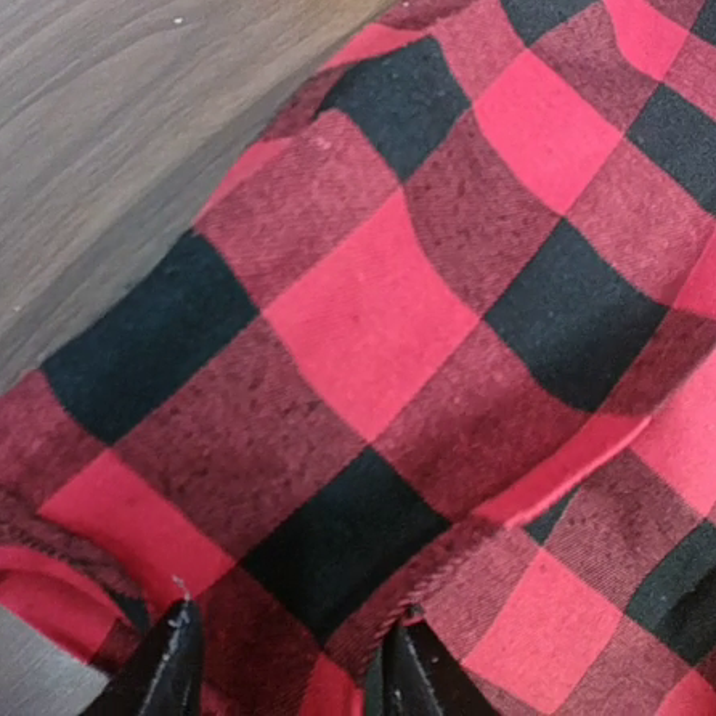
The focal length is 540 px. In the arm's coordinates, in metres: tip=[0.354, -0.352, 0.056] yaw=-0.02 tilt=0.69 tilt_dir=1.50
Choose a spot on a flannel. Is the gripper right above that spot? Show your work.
Flannel: pixel (445, 366)
Going straight down, the gripper lands at: (287, 602)
Offset right in the image ≈ 0.038 m
Offset up in the image ≈ 0.056 m
Image right, in the arm's axes = (cos(yaw), sin(yaw)) = (cos(-0.02), sin(-0.02)) = (1.000, -0.020)
Image up, in the arm's axes = (-sin(yaw), cos(yaw)) = (0.020, 1.000)
Move = offset right × image right + offset up × image up = 0.038 × (1.000, -0.020) + 0.056 × (0.020, 1.000) = (0.039, 0.055) m
New position = tip + move = (0.354, -0.352) + (0.039, 0.055) = (0.393, -0.297) m
Length of the move = √(0.039² + 0.055²) = 0.067 m
Lined up (within 0.02 m)? 0.067 ≥ 0.02, so no
